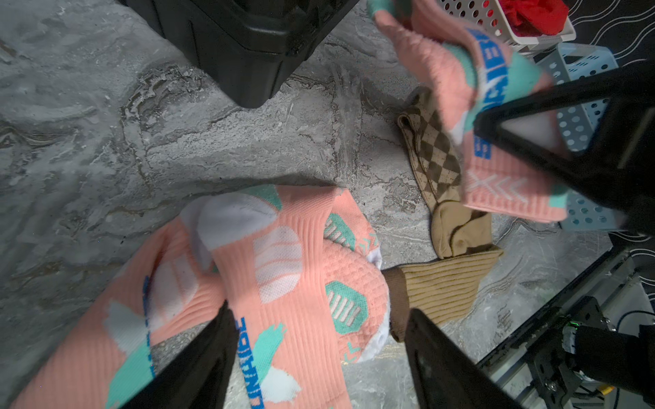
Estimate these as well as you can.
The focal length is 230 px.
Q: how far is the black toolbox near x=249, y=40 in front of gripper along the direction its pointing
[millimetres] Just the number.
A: 104
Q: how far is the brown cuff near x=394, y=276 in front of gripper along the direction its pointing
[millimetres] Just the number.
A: 127
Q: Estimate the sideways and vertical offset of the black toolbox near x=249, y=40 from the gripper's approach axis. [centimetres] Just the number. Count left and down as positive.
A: (4.5, -10.3)
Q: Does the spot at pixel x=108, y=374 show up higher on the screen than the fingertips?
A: no
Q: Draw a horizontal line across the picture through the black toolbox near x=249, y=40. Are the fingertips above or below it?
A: below
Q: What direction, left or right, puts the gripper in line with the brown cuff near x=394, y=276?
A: right
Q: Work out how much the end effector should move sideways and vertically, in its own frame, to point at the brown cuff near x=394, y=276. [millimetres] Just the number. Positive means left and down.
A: (-80, 105)
